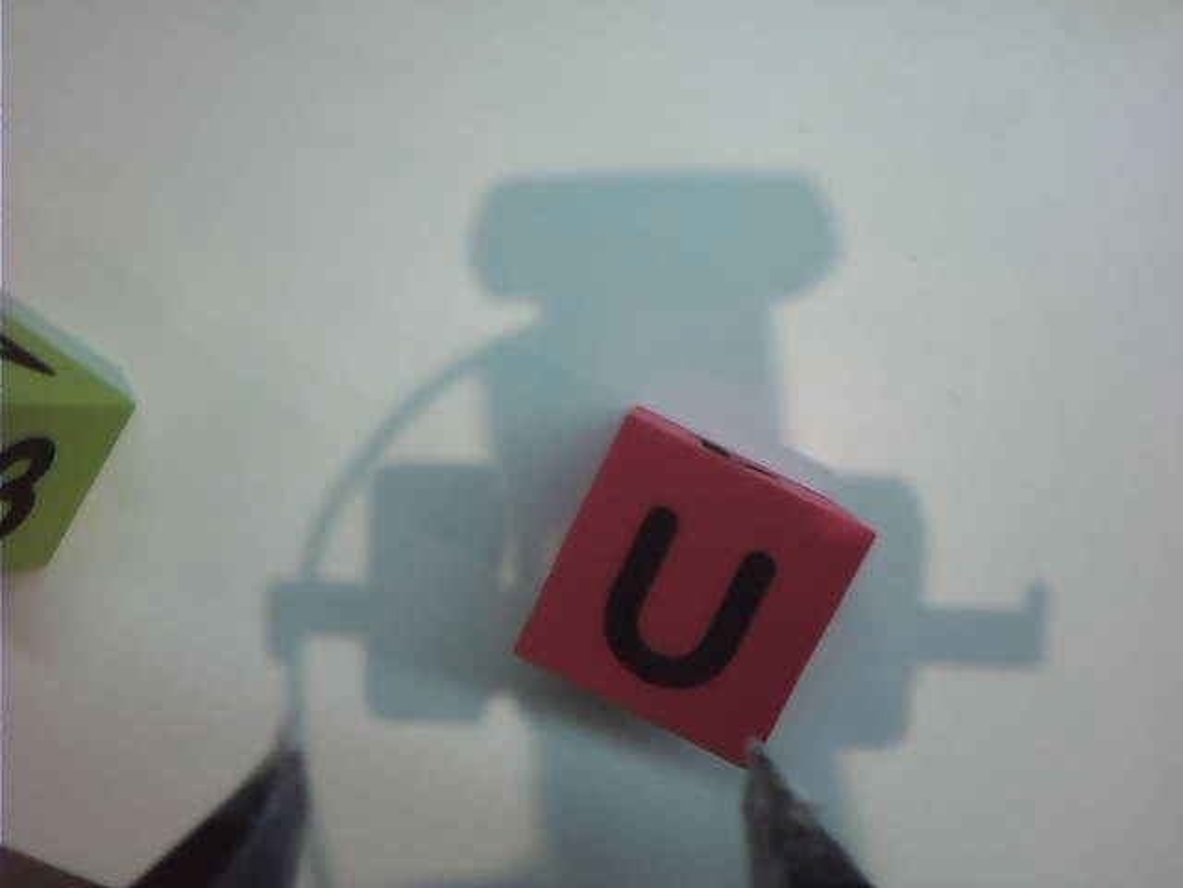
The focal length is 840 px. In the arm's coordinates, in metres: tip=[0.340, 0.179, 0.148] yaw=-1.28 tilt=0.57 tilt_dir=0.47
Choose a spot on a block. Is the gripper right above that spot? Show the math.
Block: pixel (694, 583)
Where the gripper would land: (597, 642)
Offset right in the image ≈ 0.018 m
Offset up in the image ≈ 0.011 m
Image right, in the arm's axes = (cos(yaw), sin(yaw)) = (cos(-1.28), sin(-1.28)) = (0.287, -0.958)
Image up, in the arm's axes = (-sin(yaw), cos(yaw)) = (0.958, 0.287)
Move = offset right × image right + offset up × image up = 0.018 × (0.287, -0.958) + 0.011 × (0.958, 0.287) = (0.016, -0.014) m
Goal = tip + move = (0.340, 0.179) + (0.016, -0.014) = (0.356, 0.165) m
Length of the move = √(0.016² + (-0.014)²) = 0.021 m
Lined up (within 0.02 m)? 0.021 ≥ 0.02, so no
